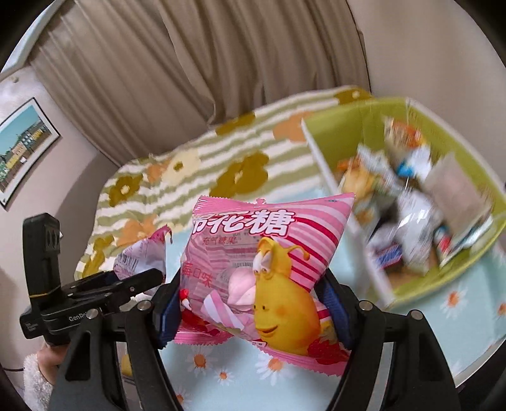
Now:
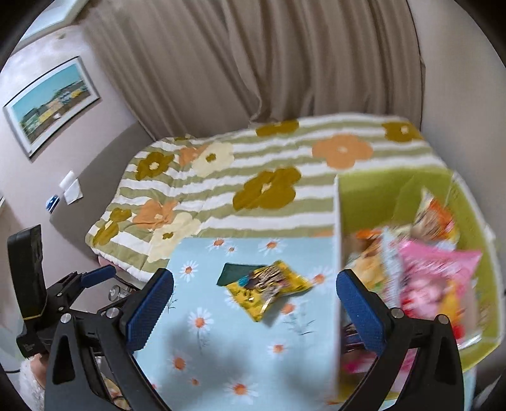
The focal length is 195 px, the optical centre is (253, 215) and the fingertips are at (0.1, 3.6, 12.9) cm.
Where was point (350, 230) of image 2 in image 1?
[332, 165]
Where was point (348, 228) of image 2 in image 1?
[330, 164]
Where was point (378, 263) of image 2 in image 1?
[365, 169]
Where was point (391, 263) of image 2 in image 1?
[378, 163]
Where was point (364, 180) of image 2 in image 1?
[329, 121]
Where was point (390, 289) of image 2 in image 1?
[387, 178]
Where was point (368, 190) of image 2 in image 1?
[335, 130]
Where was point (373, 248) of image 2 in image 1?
[356, 161]
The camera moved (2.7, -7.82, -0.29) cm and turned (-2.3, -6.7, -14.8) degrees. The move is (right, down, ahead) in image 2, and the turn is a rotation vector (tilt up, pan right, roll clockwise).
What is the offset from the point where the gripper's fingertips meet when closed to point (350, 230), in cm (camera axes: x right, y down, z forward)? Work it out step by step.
In image 1: (332, 165)
Lens distortion: too large to triangulate
Depth ≈ 32.8 cm
Right of the camera ≈ 17.8 cm
Down from the camera ≈ 2.7 cm
From the fingertips = (right, down, depth) − fingertips = (17.8, 2.7, 32.8) − (0.1, 3.6, 12.9) = (17.7, -0.9, 19.9) cm
Between the fingers? no
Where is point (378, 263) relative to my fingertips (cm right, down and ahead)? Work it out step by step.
In image 1: (365, 169)
Lens distortion: too large to triangulate
Depth ≈ 18.9 cm
Right of the camera ≈ 14.5 cm
Down from the camera ≈ 5.6 cm
From the fingertips = (right, down, depth) − fingertips = (14.5, 5.6, 18.9) − (0.1, 3.6, 12.9) = (14.4, 2.0, 6.0) cm
Between the fingers? no
